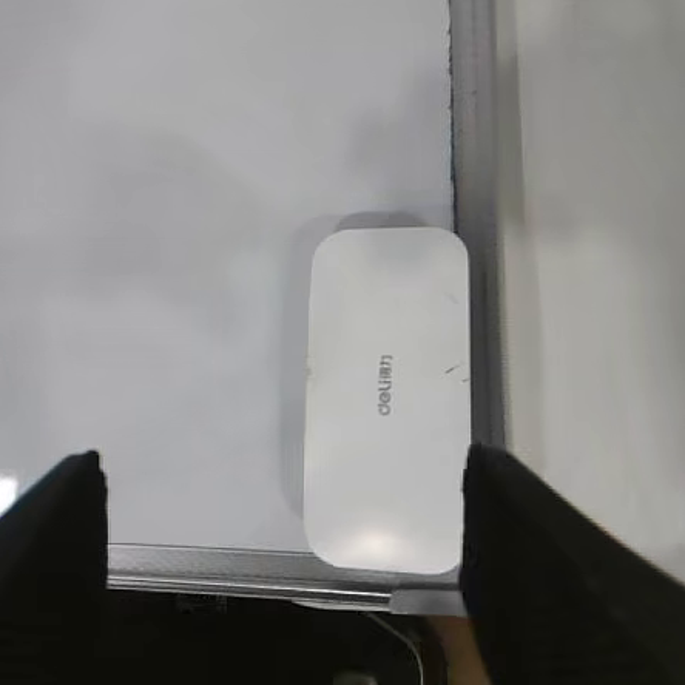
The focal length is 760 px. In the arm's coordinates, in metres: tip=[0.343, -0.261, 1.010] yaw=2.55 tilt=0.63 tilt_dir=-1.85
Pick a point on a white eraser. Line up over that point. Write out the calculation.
White eraser: pixel (388, 428)
Going straight down, the gripper lands at: (367, 483)
Gap right in the image: about 0.008 m
Gap up in the image: about 0.020 m
Image right, in the arm's axes = (cos(yaw), sin(yaw)) = (cos(2.55), sin(2.55)) = (-0.830, 0.558)
Image up, in the arm's axes = (-sin(yaw), cos(yaw)) = (-0.558, -0.830)
Move = gap right * image right + gap up * image up = 0.008 * (-0.830, 0.558) + 0.020 * (-0.558, -0.830) = (-0.018, -0.012) m
New position = tip + move = (0.343, -0.261) + (-0.018, -0.012) = (0.325, -0.273) m
Distance to move = sqrt((-0.018)^2 + (-0.012)^2) = 0.022 m
Lined up already (within 0.02 m)? 0.022 >= 0.02, so no
